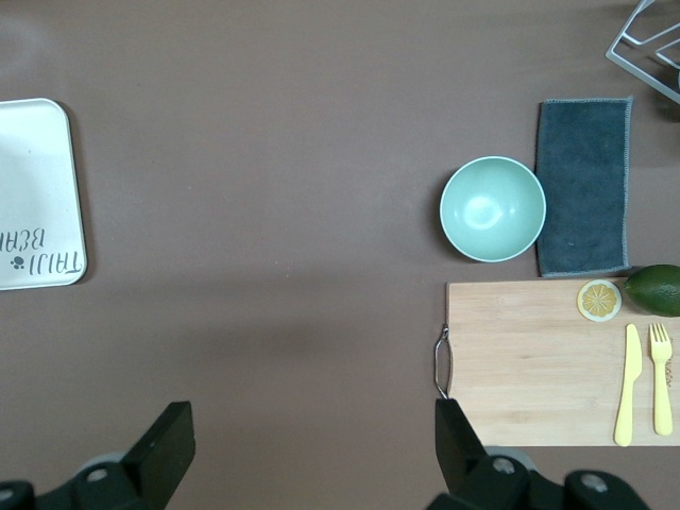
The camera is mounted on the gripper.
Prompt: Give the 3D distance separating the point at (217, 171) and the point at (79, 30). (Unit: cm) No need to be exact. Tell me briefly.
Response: It comes to 28 cm.

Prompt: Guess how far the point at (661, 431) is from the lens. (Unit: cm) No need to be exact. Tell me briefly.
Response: That's 57 cm.

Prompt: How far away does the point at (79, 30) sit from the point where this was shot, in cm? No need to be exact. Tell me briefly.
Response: Close to 58 cm.

